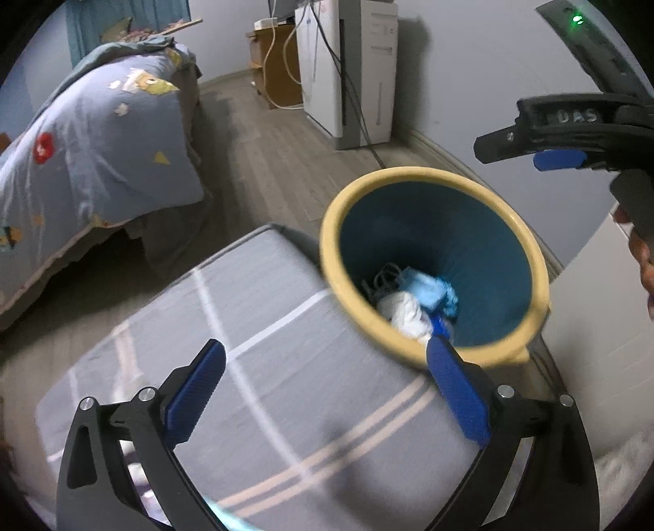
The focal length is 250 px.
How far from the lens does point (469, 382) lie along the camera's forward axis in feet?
0.23

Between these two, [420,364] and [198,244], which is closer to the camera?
[420,364]

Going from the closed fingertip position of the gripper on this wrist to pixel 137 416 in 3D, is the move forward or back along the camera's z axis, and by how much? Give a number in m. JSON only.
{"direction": "back", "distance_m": 0.080}

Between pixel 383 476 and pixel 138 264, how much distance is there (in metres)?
0.74

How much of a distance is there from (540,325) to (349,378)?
0.613 ft

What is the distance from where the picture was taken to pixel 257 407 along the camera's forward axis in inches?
7.19

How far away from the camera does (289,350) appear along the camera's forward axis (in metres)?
0.21

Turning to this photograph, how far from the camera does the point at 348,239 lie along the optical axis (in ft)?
0.94

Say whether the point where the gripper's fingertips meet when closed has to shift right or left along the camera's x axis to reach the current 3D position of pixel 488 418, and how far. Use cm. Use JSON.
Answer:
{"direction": "right", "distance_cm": 4.9}

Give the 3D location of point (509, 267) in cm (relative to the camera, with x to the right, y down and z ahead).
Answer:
(23.5, -0.3, 26.4)

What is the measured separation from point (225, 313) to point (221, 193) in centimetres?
60.9

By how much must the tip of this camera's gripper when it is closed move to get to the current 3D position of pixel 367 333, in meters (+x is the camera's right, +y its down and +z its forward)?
(0.031, 0.015, 0.059)

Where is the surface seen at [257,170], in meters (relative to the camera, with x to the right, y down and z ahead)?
(-0.235, -0.333, 0.779)

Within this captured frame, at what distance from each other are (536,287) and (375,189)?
222 mm

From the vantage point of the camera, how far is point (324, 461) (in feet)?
0.51

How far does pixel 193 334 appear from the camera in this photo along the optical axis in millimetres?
220

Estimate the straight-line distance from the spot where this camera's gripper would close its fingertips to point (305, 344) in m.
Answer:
0.09

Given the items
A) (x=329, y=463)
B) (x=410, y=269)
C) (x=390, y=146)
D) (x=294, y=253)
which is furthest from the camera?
(x=390, y=146)

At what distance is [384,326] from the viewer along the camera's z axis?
18.2cm

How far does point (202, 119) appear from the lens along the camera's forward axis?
1.22 metres

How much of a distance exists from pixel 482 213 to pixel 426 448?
11.50 inches

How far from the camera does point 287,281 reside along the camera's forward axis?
0.813ft

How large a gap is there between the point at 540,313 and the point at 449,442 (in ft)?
0.48

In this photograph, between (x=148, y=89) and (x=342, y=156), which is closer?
(x=148, y=89)

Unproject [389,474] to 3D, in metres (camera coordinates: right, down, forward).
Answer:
(0.049, 0.160, 0.144)

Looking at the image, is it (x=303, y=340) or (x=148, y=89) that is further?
(x=148, y=89)

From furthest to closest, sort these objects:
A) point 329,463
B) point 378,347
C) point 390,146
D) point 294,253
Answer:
point 390,146
point 294,253
point 378,347
point 329,463
